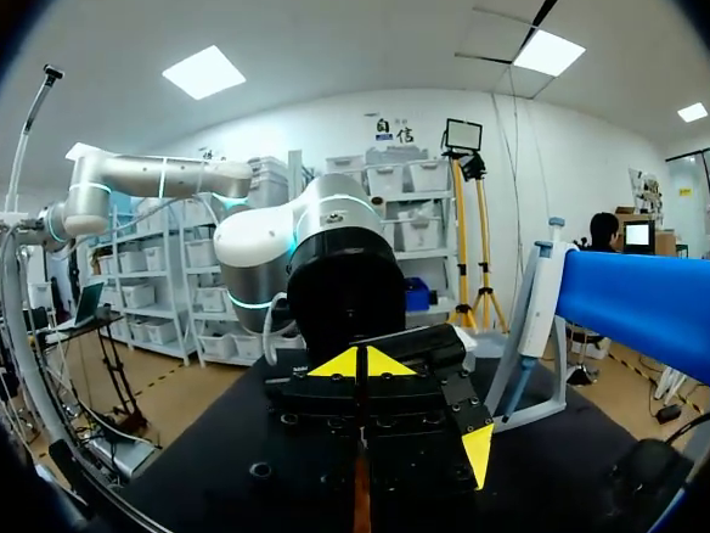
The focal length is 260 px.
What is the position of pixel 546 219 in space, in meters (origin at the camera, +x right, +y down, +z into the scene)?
(2.028, -0.479, 2.135)

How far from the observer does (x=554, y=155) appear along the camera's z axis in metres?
2.045

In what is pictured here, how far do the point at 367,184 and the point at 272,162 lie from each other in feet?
2.591

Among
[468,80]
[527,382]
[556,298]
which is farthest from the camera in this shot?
[468,80]

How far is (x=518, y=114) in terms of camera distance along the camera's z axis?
6.751 feet

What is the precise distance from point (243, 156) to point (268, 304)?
8.642 ft

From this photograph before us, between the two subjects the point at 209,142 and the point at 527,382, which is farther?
the point at 209,142

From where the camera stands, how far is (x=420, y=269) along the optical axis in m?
2.327

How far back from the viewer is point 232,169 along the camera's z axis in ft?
1.810

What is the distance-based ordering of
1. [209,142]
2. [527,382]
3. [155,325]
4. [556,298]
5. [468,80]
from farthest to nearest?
[209,142] → [155,325] → [468,80] → [527,382] → [556,298]

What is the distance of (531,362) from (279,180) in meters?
2.120

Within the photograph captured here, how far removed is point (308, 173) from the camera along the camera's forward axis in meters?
2.179

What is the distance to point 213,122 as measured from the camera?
2344 millimetres

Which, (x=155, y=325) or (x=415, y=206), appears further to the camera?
(x=155, y=325)

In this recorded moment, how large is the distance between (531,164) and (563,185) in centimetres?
49.3

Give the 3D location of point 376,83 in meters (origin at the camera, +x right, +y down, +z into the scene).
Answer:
(0.196, -1.803, 2.062)

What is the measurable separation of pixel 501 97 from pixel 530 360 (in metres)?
3.060

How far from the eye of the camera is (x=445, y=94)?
6.959 ft

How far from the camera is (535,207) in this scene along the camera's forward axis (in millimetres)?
2139

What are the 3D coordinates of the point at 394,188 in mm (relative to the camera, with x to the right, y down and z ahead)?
(289, -577, 1815)

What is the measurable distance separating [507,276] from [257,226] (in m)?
2.529

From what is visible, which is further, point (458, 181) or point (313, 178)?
point (313, 178)

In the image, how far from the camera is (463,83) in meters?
1.970
